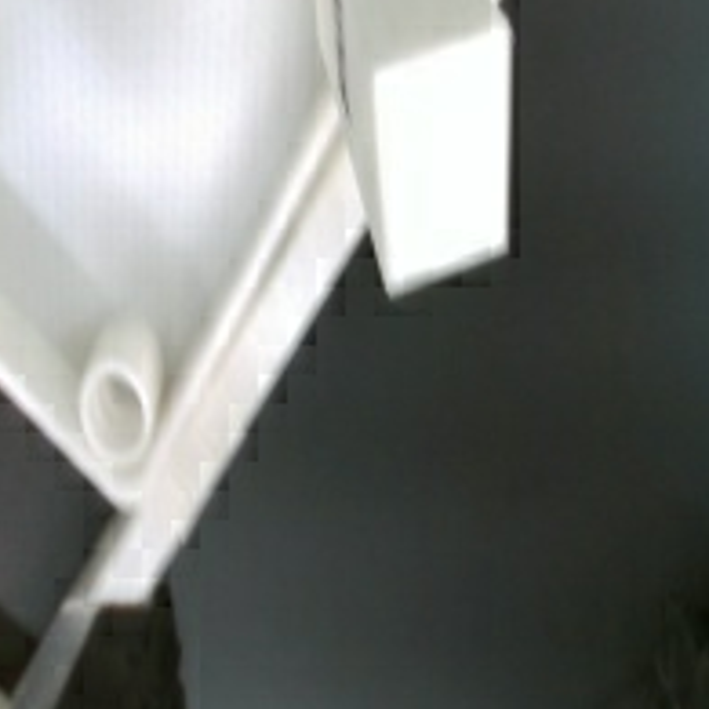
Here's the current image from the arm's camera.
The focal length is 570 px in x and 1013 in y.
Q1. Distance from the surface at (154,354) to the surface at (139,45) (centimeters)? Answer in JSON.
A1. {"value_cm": 8.5}

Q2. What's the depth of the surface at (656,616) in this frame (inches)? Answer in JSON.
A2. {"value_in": 15.0}

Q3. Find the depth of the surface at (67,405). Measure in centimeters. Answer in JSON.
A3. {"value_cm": 28.6}

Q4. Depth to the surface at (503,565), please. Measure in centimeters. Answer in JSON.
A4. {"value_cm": 36.2}

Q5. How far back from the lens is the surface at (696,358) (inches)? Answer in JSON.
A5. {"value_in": 12.7}

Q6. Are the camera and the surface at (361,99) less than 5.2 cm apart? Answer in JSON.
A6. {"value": false}

